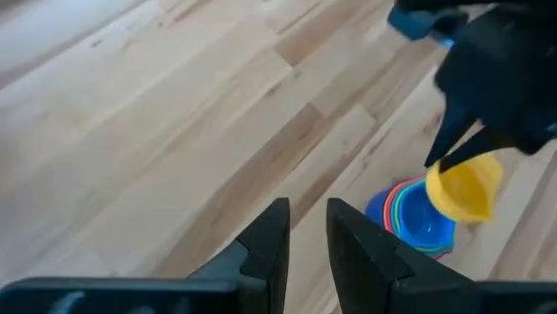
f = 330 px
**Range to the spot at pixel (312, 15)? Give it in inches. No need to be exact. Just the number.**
18

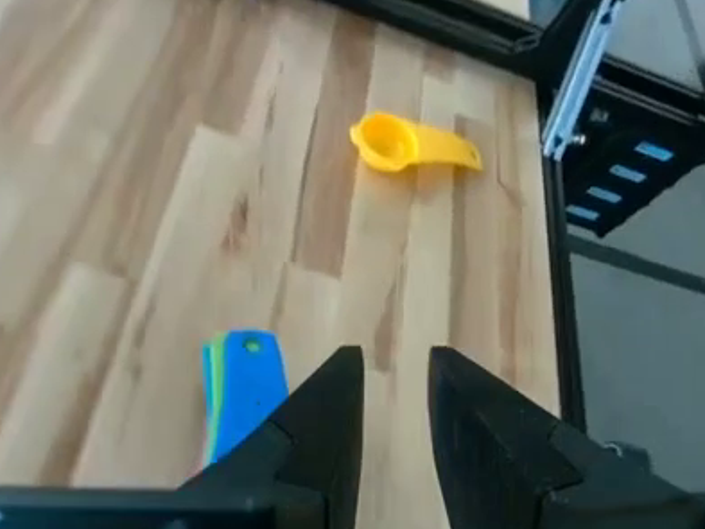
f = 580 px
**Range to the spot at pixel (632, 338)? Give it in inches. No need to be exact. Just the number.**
68

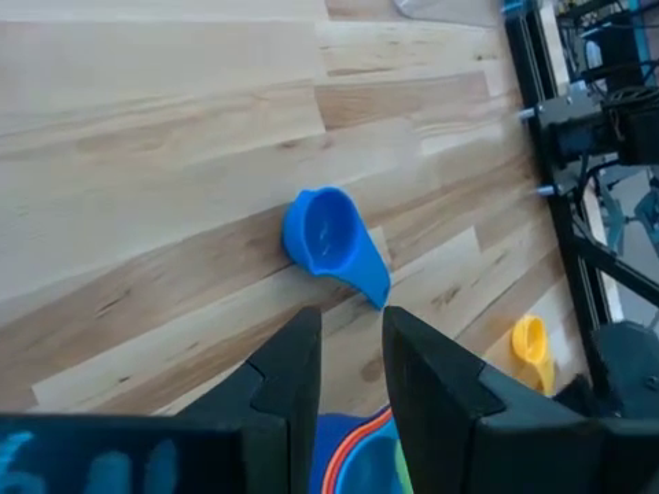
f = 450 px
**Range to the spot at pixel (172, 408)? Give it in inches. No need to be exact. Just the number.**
10

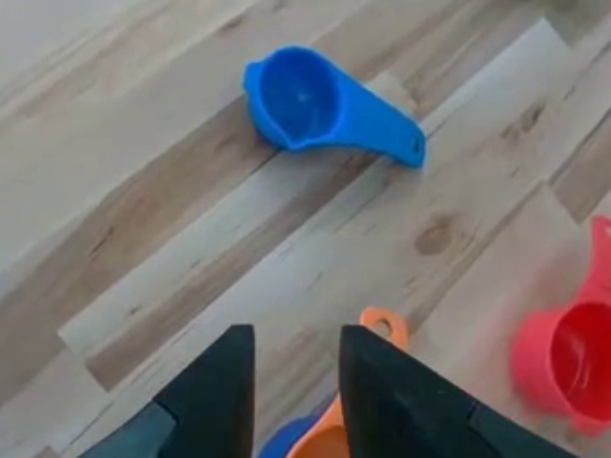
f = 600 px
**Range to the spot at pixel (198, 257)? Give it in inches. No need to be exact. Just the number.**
14

